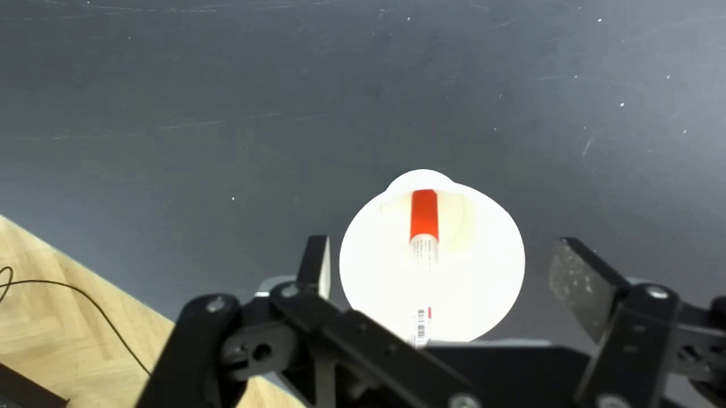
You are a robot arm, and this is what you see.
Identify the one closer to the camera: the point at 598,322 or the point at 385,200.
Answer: The point at 598,322
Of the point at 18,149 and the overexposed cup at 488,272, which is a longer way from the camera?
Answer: The point at 18,149
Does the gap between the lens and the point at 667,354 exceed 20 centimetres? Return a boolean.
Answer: False
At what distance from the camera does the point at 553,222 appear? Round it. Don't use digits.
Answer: Thirty centimetres
